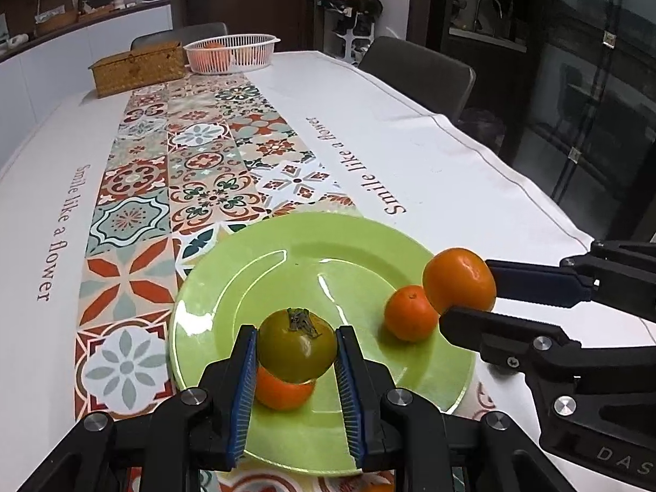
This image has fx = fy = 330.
If the green fruit at pixel (x=295, y=340) were picked up and set down at the wicker box at pixel (x=118, y=73), it would have traveled across the image to the left.
In the photo, the wicker box at pixel (x=118, y=73) appears, relative to the orange at pixel (x=408, y=313), more to the left.
Left/right direction to push the green plate at pixel (x=333, y=265) to the wicker box at pixel (x=118, y=73): left.
Toward the orange at pixel (x=408, y=313), the wicker box at pixel (x=118, y=73) must move in the image in this vertical direction: down.
The vertical direction in the picture that takes the green fruit at pixel (x=295, y=340) to the green plate at pixel (x=333, y=265) is up.
Relative to the green plate at pixel (x=333, y=265), the wicker box at pixel (x=118, y=73) in camera depth is farther.
depth from camera, the wicker box at pixel (x=118, y=73) vs the green fruit at pixel (x=295, y=340): farther
